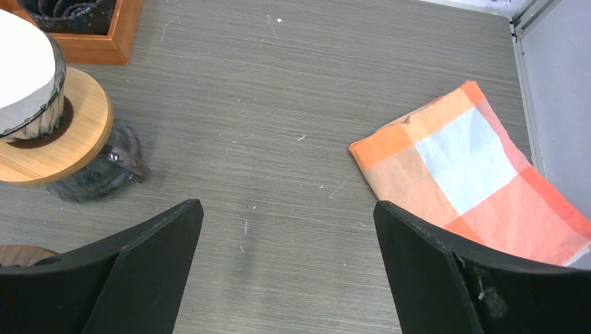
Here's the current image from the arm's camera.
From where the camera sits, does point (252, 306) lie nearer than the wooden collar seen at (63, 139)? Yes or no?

No.

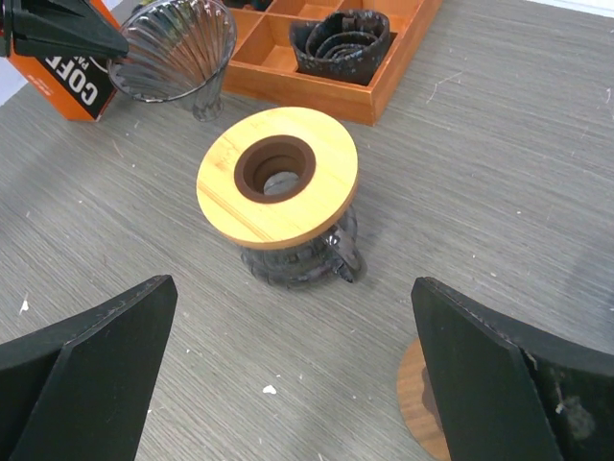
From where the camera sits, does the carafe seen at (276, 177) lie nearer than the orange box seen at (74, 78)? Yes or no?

Yes.

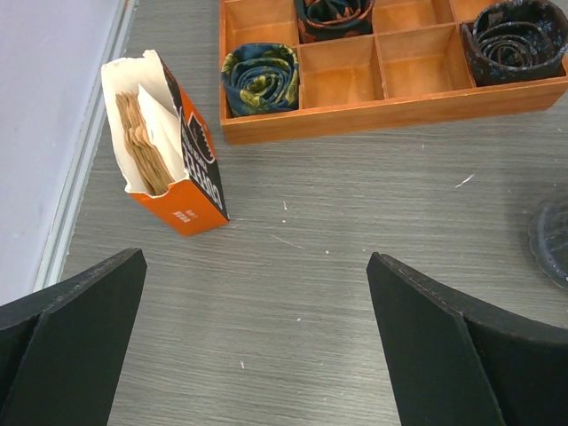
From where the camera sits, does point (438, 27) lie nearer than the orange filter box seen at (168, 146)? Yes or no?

No.

